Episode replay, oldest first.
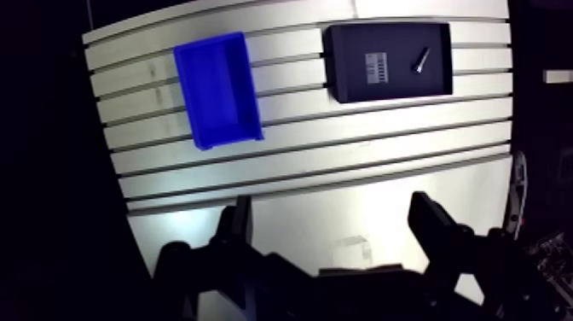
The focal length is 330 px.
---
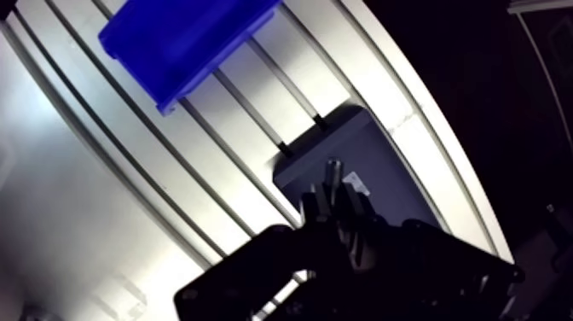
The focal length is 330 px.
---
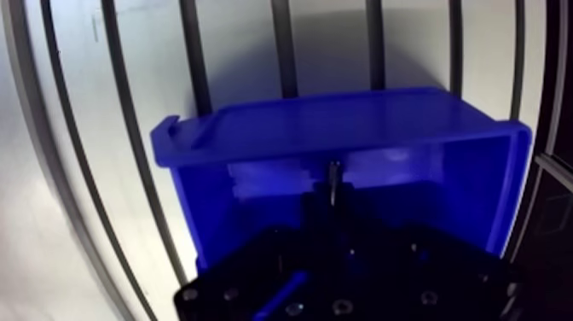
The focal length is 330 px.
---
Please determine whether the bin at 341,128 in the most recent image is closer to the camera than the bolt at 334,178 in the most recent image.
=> Yes
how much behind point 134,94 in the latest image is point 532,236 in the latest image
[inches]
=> Approx. 46.8 inches
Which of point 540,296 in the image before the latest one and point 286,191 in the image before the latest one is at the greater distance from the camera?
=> Point 540,296 in the image before the latest one
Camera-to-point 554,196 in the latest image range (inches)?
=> Approx. 49.2 inches
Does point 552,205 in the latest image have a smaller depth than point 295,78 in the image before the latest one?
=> No
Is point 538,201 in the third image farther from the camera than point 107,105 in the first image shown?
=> Yes
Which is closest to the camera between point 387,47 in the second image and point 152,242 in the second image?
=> Point 387,47 in the second image
